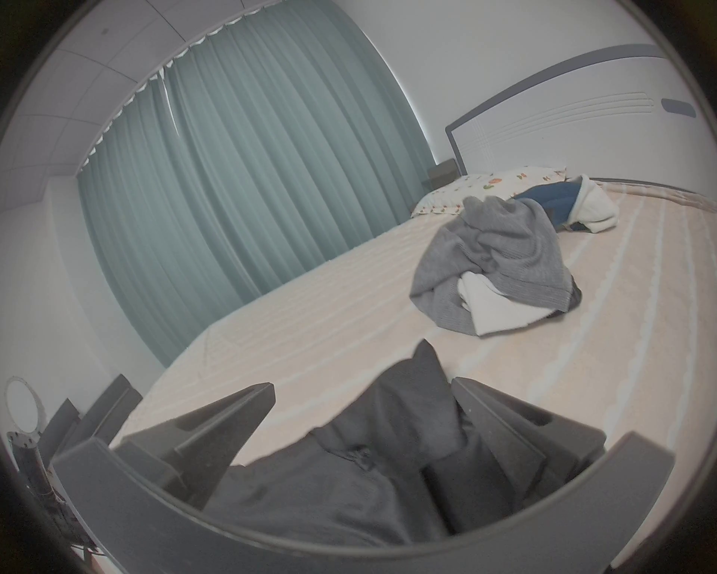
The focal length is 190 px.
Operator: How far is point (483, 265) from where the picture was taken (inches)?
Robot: ~9.0 inches.
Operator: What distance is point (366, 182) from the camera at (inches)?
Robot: ~50.1 inches.
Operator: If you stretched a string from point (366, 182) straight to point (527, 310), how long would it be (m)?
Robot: ~1.348 metres.
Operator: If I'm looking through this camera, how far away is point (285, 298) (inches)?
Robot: ~31.4 inches.
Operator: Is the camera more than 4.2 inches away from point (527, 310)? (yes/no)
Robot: Yes.
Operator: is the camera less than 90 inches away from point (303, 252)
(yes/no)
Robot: Yes.
